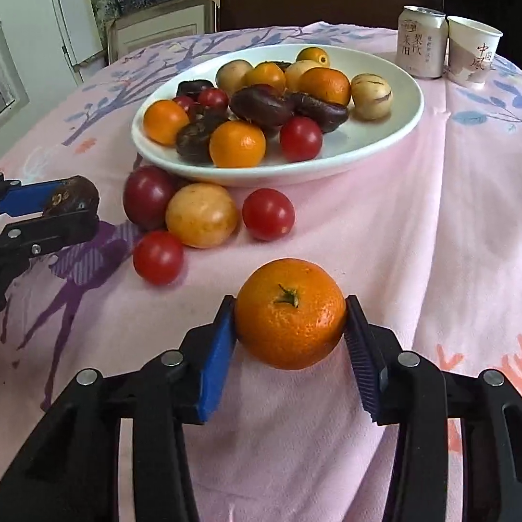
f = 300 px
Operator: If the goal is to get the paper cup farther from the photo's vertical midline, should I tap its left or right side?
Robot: left
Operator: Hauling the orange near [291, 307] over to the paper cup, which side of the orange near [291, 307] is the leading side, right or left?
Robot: right
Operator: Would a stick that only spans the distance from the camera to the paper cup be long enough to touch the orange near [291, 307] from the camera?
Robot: yes
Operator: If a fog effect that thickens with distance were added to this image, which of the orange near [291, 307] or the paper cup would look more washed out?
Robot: the paper cup
